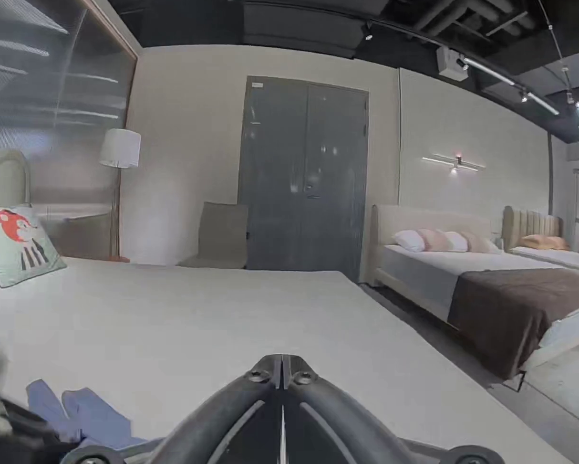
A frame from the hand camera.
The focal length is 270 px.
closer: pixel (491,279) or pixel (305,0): Pixel (491,279)
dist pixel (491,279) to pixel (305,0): 2.72 meters
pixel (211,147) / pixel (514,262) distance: 3.36 meters
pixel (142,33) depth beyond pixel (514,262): 0.45 meters
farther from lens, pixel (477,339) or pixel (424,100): Pixel (424,100)
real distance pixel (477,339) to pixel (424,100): 3.03 meters
